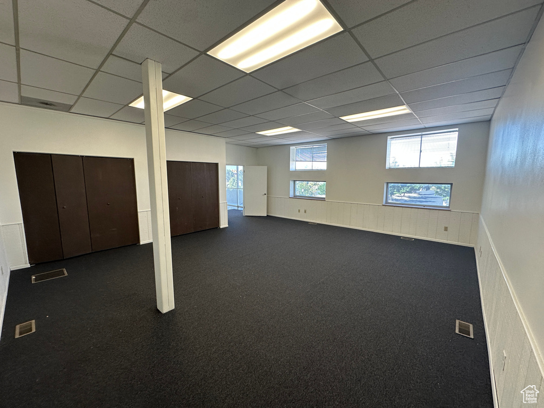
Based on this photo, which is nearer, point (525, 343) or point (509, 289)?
point (525, 343)

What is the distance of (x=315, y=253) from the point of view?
14.0ft

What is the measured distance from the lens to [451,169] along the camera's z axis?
4.70 meters

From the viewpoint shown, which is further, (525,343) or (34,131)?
(34,131)

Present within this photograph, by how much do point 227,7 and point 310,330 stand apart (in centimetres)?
271

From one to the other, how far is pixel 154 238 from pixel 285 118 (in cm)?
307

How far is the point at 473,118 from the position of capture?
4.10 m

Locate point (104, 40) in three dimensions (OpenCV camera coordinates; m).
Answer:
(-1.35, -1.32, 1.78)

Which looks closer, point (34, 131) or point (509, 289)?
point (509, 289)

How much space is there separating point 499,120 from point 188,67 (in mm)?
3992

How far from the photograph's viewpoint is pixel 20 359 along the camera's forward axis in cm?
180

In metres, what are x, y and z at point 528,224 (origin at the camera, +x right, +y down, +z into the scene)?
(1.50, 0.12, 1.29)

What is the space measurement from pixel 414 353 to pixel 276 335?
1.19 meters

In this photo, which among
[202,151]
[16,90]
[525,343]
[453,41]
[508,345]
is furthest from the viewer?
[202,151]

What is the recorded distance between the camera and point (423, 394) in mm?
1521

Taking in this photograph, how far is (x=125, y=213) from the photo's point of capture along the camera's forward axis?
4625mm

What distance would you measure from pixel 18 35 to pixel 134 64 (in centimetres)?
77

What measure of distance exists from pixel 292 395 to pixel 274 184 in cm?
689

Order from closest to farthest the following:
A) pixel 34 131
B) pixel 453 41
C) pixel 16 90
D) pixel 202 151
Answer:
pixel 453 41, pixel 16 90, pixel 34 131, pixel 202 151

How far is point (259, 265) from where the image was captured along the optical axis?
3.68 m

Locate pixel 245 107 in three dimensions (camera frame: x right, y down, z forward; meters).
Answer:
(-0.43, -1.54, 3.51)

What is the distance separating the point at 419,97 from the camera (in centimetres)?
299

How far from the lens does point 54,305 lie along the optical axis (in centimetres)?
255
